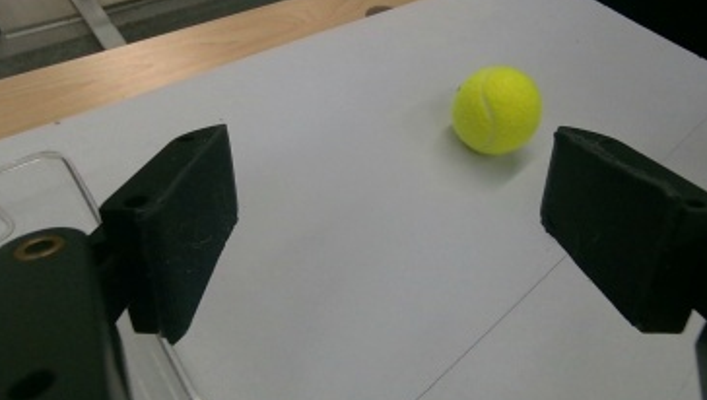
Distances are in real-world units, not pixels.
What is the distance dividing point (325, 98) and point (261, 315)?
193 mm

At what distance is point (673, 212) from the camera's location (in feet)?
0.229

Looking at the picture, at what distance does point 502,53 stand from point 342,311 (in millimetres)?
326

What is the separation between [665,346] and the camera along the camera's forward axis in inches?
10.03

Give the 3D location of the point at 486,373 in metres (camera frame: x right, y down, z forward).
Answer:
(0.073, 0.096, 0.232)

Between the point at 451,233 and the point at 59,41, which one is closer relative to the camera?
the point at 451,233

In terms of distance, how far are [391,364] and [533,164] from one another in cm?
20.1

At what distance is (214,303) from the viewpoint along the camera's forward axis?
23.8cm

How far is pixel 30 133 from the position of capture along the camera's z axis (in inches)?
11.84

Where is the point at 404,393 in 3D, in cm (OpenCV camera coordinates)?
(2.7, 10.1, 22.1)

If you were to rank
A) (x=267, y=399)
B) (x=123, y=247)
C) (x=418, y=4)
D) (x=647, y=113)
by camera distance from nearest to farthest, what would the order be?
(x=123, y=247) < (x=267, y=399) < (x=647, y=113) < (x=418, y=4)

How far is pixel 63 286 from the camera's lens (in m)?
0.062

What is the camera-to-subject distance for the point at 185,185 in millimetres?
82

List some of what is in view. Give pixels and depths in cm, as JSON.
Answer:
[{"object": "ball", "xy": [498, 107], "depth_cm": 29.1}]

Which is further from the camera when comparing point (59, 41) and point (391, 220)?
point (59, 41)

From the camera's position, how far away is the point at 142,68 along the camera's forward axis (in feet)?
1.272

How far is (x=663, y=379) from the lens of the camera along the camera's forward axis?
242 millimetres

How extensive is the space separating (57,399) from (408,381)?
203mm
